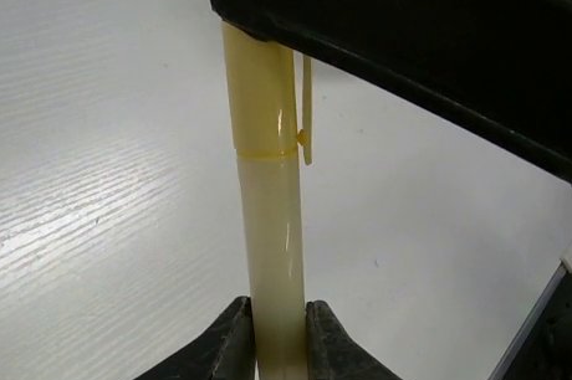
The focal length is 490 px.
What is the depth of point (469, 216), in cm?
47.7
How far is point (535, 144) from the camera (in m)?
0.09
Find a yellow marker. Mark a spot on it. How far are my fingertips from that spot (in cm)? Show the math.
Where the fingertips would meet: pixel (281, 308), depth ≈ 14.9 cm
Yellow marker: pixel (260, 67), depth ≈ 9.9 cm
Forward = object depth - fingertip depth = 9.9 - 14.9 = -5.0 cm
Right of the fingertips ≈ -0.2 cm
Down from the fingertips ≈ -5.4 cm
Distance = sqrt(forward^2 + right^2 + down^2) = sqrt((-5.0)^2 + (-0.2)^2 + (-5.4)^2) = 7.4 cm
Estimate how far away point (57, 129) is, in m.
0.28
